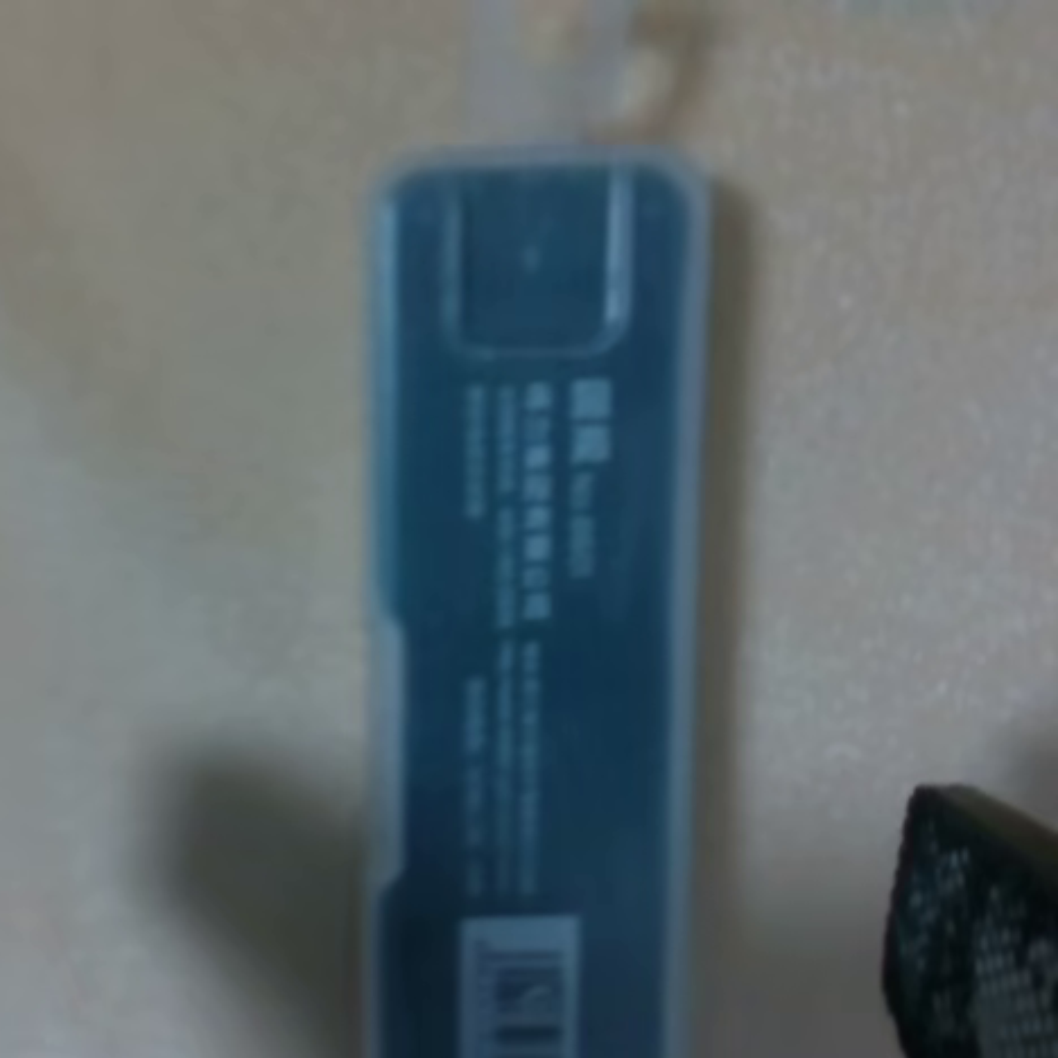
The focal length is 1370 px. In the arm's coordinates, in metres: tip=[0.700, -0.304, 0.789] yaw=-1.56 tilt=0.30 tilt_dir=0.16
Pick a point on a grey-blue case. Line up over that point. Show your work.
Grey-blue case: at (543, 276)
Where the gripper would land: (366, 800)
Offset right in the image ≈ 0.018 m
Offset up in the image ≈ 0.054 m
Image right, in the arm's axes = (cos(yaw), sin(yaw)) = (cos(-1.56), sin(-1.56)) = (0.011, -1.000)
Image up, in the arm's axes = (-sin(yaw), cos(yaw)) = (1.000, 0.011)
Move = offset right × image right + offset up × image up = 0.018 × (0.011, -1.000) + 0.054 × (1.000, 0.011) = (0.054, -0.017) m
Goal = tip + move = (0.700, -0.304) + (0.054, -0.017) = (0.754, -0.321) m
Length of the move = √(0.054² + (-0.017)²) = 0.057 m
Lined up before the move (within 0.02 m)? 0.057 ≥ 0.02, so no
